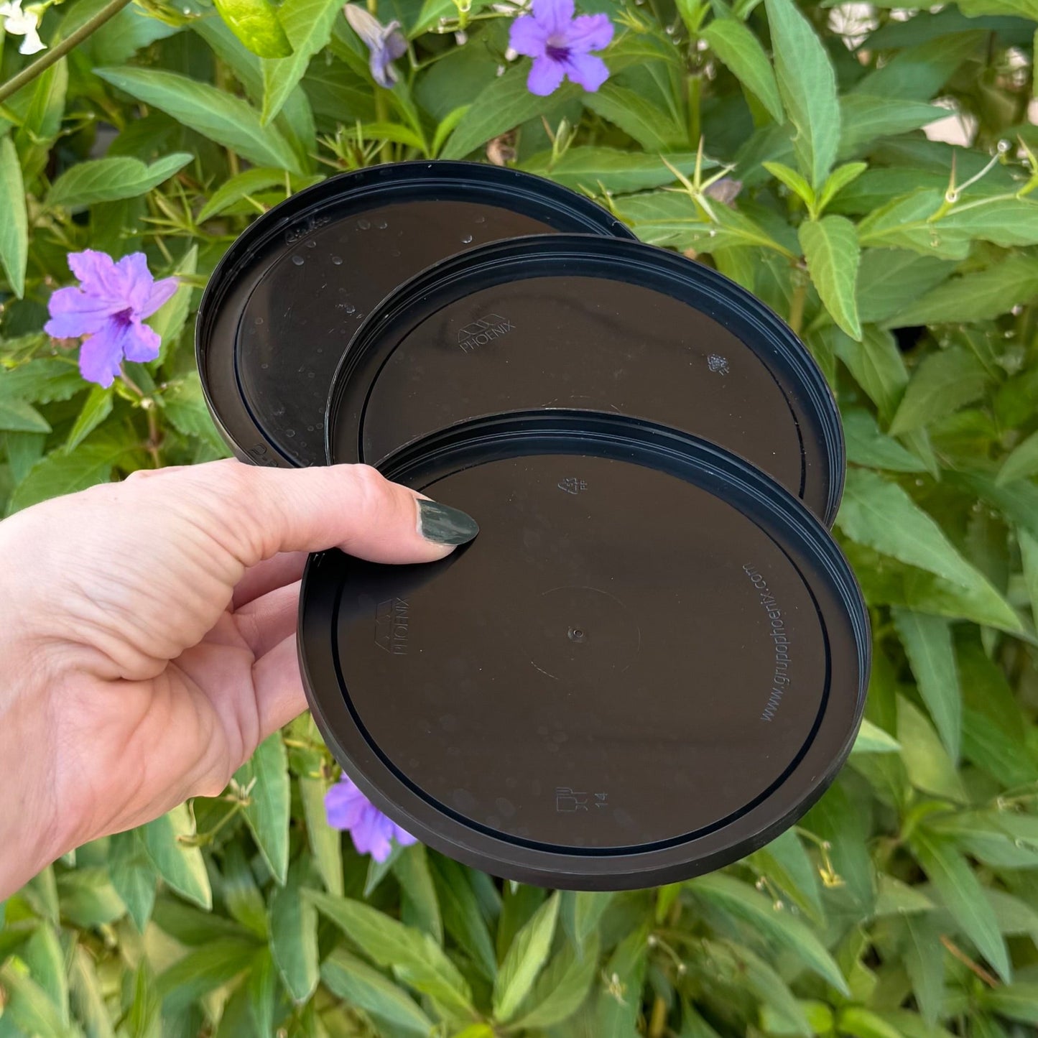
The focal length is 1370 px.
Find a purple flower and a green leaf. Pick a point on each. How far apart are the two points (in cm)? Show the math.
Purple flower: at (109, 312), depth ≈ 37.2 cm
Green leaf: at (207, 112), depth ≈ 39.5 cm
Offset in the image plane ≈ 6.5 cm
Depth offset = 39.5 - 37.2 = 2.3 cm
Straight-line distance = sqrt(offset in the image plane^2 + depth offset^2) = sqrt(6.5^2 + 2.3^2) = 6.9 cm
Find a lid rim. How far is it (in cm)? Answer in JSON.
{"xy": [613, 858], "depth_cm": 27.6}
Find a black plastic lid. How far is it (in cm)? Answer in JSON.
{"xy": [594, 655], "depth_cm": 30.1}
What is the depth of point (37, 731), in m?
0.305
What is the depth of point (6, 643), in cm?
29.6
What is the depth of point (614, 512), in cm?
31.7
